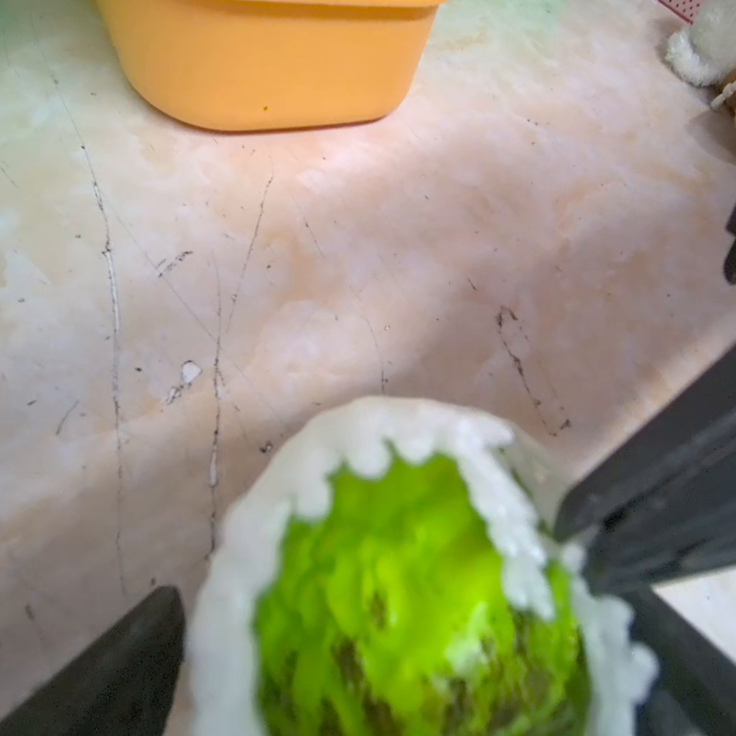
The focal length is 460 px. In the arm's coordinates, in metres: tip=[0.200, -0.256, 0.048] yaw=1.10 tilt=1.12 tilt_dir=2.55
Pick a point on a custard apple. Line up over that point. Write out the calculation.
Custard apple: at (416, 619)
Where the gripper would land: (397, 611)
Offset right in the image ≈ -0.006 m (as if seen from straight overhead; perspective puts the point's pixel right of the landing spot)
Offset up in the image ≈ -0.006 m
Image right, in the arm's axes = (cos(yaw), sin(yaw)) = (cos(1.10), sin(1.10)) = (0.454, 0.891)
Image up, in the arm's axes = (-sin(yaw), cos(yaw)) = (-0.891, 0.454)
Move = offset right × image right + offset up × image up = -0.006 × (0.454, 0.891) + (-0.006) × (-0.891, 0.454) = (0.003, -0.008) m
New position = tip + move = (0.200, -0.256) + (0.003, -0.008) = (0.203, -0.264) m
Distance to move = √(0.003² + (-0.008)²) = 0.009 m
Lined up to begin with (within 0.02 m)? 0.009 < 0.02, so yes
